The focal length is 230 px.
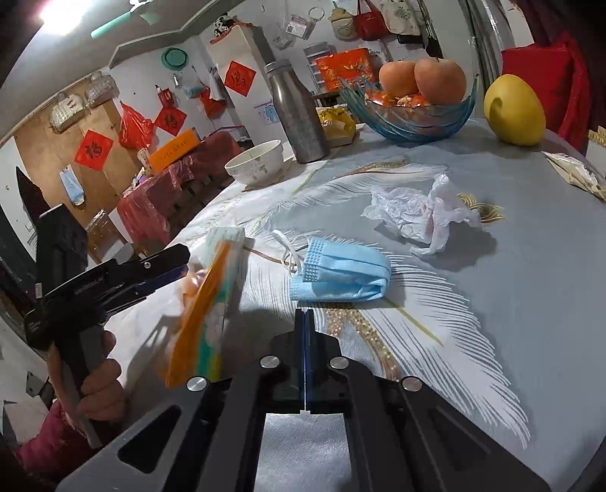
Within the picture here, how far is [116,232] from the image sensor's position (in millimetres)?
1622

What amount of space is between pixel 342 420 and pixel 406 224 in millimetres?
157

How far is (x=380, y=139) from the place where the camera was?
0.403 meters

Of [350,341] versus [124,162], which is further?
[124,162]

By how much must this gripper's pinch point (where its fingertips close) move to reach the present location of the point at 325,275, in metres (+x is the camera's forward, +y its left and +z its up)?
(0.030, -0.013, 0.024)

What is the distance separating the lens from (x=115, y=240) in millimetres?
1639

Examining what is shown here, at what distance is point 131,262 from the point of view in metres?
0.140

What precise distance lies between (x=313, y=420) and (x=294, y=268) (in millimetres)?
134

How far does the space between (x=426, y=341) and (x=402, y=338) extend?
0.053ft

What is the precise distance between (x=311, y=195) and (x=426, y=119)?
224mm

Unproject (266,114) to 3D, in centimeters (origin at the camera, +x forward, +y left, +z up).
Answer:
(206.1, 40.4, 148.8)

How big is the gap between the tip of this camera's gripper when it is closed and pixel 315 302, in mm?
48

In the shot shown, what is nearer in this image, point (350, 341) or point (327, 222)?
point (350, 341)

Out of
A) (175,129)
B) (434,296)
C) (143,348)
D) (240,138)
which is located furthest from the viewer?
(240,138)

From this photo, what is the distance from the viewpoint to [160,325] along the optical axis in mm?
221

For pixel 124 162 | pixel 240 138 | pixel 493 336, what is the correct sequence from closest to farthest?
pixel 493 336 → pixel 124 162 → pixel 240 138

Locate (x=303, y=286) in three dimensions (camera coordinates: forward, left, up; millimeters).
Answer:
(177, 1, -22)

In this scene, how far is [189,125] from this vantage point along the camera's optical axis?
2.191 m

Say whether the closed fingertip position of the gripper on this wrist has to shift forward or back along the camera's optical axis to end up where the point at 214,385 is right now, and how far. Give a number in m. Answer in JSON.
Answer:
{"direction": "back", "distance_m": 0.061}

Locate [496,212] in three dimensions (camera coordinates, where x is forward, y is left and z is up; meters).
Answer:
(0.169, -0.188, 0.045)

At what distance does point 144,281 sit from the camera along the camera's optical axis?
0.491 ft

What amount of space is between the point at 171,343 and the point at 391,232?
24.2cm

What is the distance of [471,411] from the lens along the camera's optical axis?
8.0 cm

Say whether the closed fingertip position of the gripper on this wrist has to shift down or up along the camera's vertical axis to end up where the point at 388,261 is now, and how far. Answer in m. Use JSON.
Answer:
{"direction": "up", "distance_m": 0.034}

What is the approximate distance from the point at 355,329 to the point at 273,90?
16.58 inches

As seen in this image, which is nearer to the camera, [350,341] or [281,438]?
[281,438]

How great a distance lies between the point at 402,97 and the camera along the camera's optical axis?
0.978 ft
